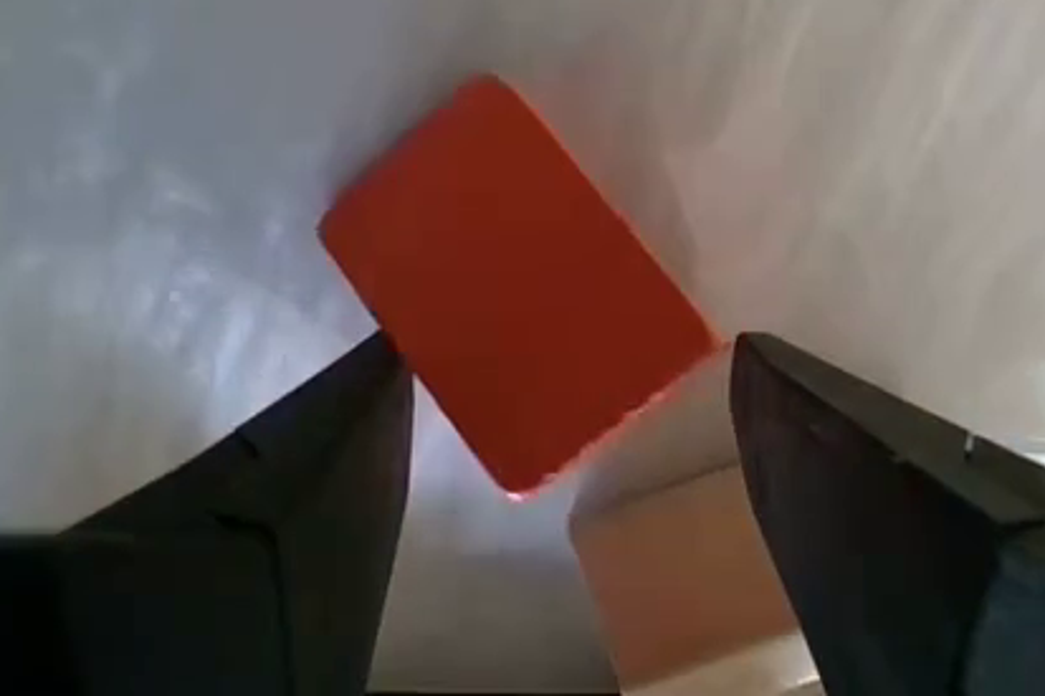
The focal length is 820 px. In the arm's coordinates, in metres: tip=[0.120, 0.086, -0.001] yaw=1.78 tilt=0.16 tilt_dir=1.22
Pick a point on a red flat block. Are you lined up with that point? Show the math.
Red flat block: pixel (517, 282)
Going straight down, the gripper lands at: (572, 378)
Error right in the picture ≈ -0.008 m
Error up in the picture ≈ 0.019 m
Picture right, in the arm's axes = (cos(yaw), sin(yaw)) = (cos(1.78), sin(1.78)) = (-0.208, 0.978)
Picture up, in the arm's axes = (-sin(yaw), cos(yaw)) = (-0.978, -0.208)
Move = error right × picture right + error up × picture up = -0.008 × (-0.208, 0.978) + 0.019 × (-0.978, -0.208) = (-0.017, -0.012) m
New position = tip + move = (0.120, 0.086) + (-0.017, -0.012) = (0.103, 0.074) m
Distance to move = √((-0.017)² + (-0.012)²) = 0.021 m
Lined up (within 0.02 m)? 0.021 ≥ 0.02, so no
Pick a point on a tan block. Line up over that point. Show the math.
Tan block: pixel (686, 583)
Going straight down, the gripper lands at: (572, 378)
Error right in the picture ≈ 0.020 m
Error up in the picture ≈ -0.038 m
Picture right, in the arm's axes = (cos(yaw), sin(yaw)) = (cos(1.78), sin(1.78)) = (-0.208, 0.978)
Picture up, in the arm's axes = (-sin(yaw), cos(yaw)) = (-0.978, -0.208)
Move = error right × picture right + error up × picture up = 0.020 × (-0.208, 0.978) + (-0.038) × (-0.978, -0.208) = (0.033, 0.027) m
New position = tip + move = (0.120, 0.086) + (0.033, 0.027) = (0.153, 0.113) m
Distance to move = √(0.033² + 0.027²) = 0.043 m
Lined up before moving (within 0.02 m)? 0.043 ≥ 0.02, so no
